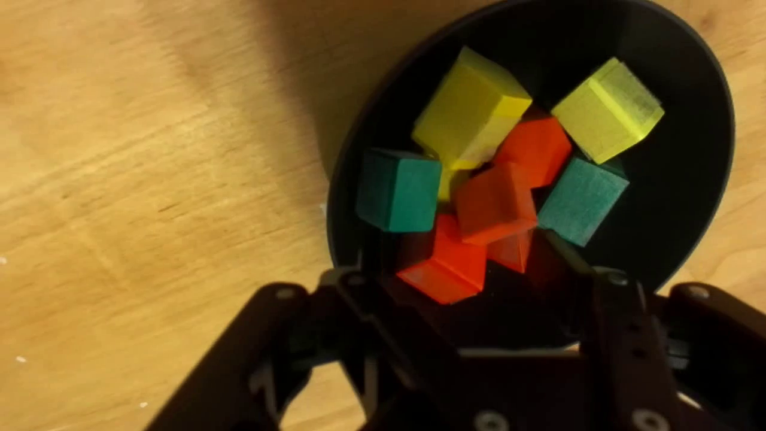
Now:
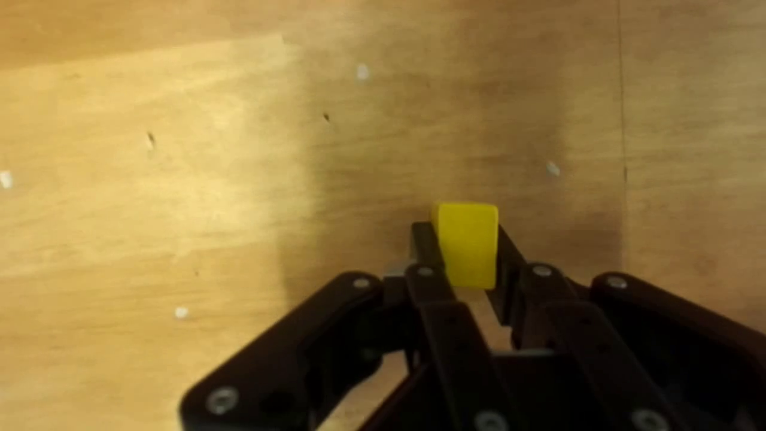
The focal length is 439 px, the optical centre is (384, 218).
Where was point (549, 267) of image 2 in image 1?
on the gripper
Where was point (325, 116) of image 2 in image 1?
out of view
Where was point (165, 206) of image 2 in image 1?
out of view
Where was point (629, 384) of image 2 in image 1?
on the gripper
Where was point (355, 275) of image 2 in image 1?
on the gripper
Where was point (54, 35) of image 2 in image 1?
out of view
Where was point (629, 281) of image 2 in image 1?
on the gripper
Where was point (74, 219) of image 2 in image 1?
out of view
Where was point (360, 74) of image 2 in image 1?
out of view
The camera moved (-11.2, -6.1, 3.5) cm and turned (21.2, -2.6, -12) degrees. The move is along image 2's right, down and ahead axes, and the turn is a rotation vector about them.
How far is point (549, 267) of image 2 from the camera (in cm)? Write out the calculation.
Same point in image 1: it moves with the camera, so can't triangulate
Depth by eye: about 13.1 cm
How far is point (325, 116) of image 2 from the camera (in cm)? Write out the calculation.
Same point in image 1: out of view, so can't triangulate
Depth by eye: about 16.6 cm
